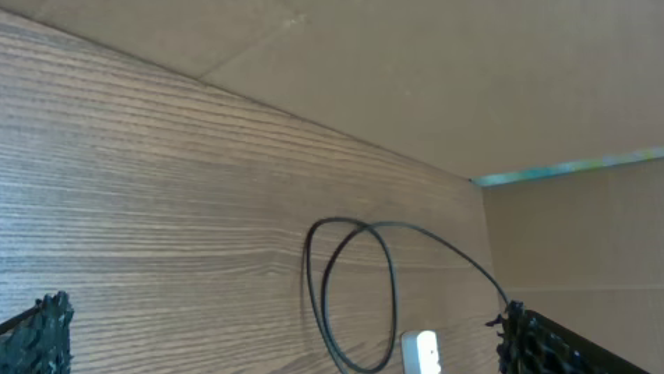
Q1. Farther one, pixel 562,172 or pixel 134,73?
A1. pixel 562,172

Q2. Compare the depth of pixel 581,39 and pixel 526,123. Which is farther?
A2. pixel 526,123

Q3. Tell me how far it is between pixel 562,172 and pixel 134,73. [mm]
A3. 807 millimetres

Q4. Which is closer: pixel 447,263, pixel 89,66?
A4. pixel 89,66

Q5. Tell me the distance from the camera to pixel 162,46. [mm]
A5. 339 millimetres

